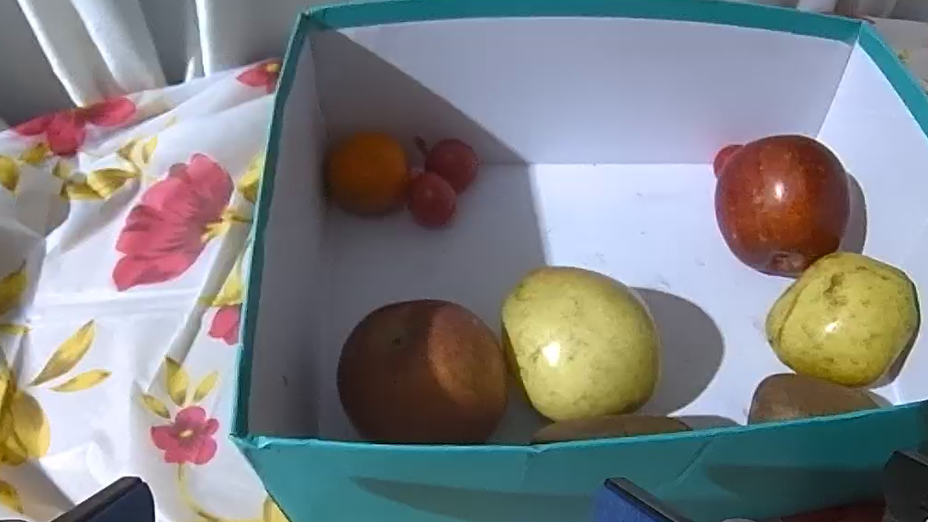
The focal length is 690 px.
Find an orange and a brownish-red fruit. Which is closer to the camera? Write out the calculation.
Orange: pixel (366, 173), depth ~ 33.2 cm
Brownish-red fruit: pixel (422, 368), depth ~ 23.9 cm
Compare the depths: 23.9 < 33.2
Answer: brownish-red fruit
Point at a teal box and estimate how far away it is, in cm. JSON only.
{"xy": [596, 107], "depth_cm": 32.4}
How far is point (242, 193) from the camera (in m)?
0.370
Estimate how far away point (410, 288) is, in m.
0.326
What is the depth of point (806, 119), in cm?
31.3
